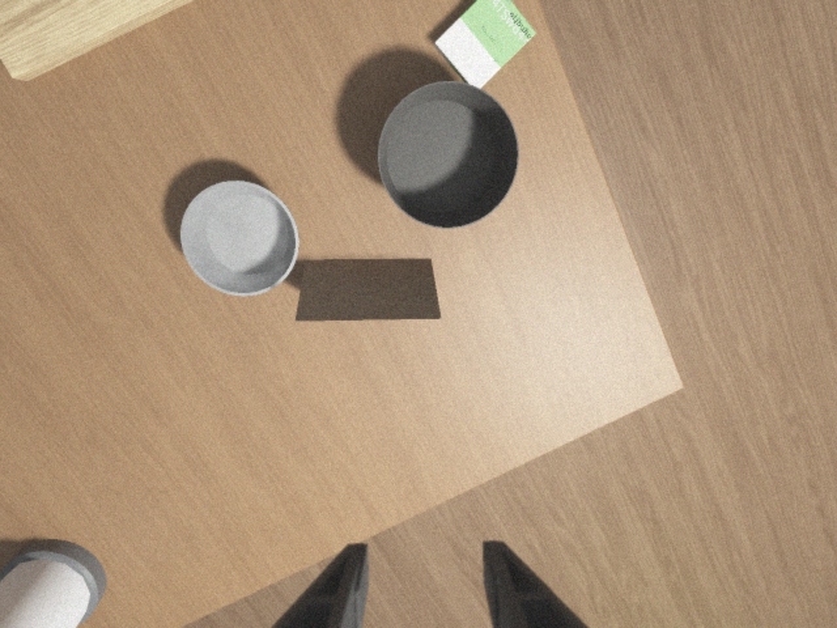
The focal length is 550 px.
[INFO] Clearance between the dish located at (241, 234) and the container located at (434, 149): 7.6 centimetres
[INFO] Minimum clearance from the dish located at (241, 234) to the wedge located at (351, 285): 1.1 centimetres
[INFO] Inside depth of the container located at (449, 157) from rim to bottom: 5.4 centimetres
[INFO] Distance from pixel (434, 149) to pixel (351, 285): 13.0 centimetres
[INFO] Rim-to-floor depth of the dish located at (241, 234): 2.8 centimetres
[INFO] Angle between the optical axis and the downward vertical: 16°
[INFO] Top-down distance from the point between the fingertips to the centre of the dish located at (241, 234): 11.7 centimetres
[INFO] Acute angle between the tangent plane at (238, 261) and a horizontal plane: 0°
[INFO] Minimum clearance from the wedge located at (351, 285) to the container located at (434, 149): 3.9 centimetres
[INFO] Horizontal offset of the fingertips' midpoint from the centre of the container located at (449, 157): 9.9 centimetres
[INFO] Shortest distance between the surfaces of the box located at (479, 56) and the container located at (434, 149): 1.0 centimetres
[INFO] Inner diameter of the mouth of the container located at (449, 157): 10.1 centimetres
